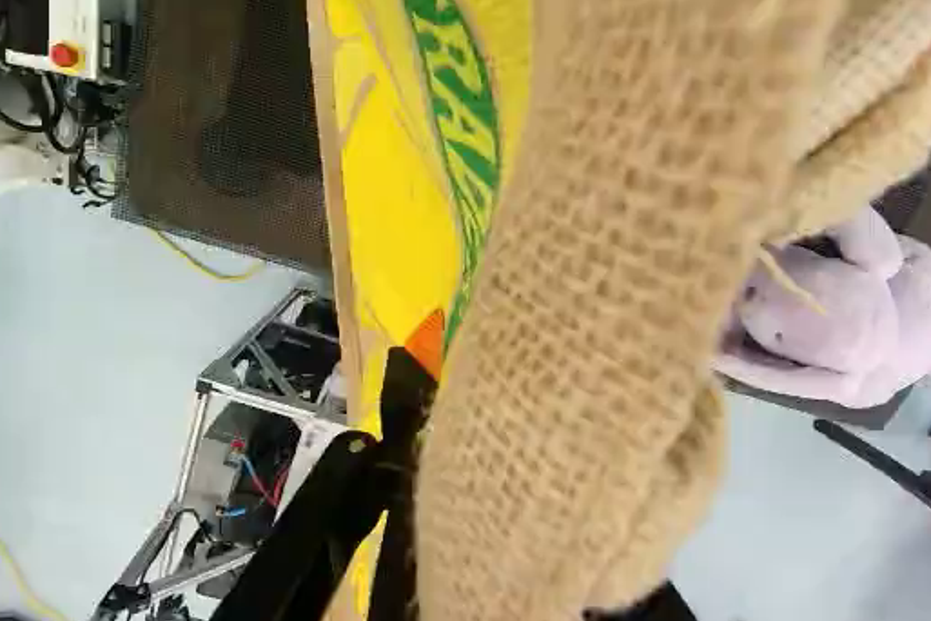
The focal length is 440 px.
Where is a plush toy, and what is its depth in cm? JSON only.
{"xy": [846, 329], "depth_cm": 38.5}
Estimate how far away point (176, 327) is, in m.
1.234
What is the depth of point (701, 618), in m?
1.552
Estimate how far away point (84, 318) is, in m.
1.222
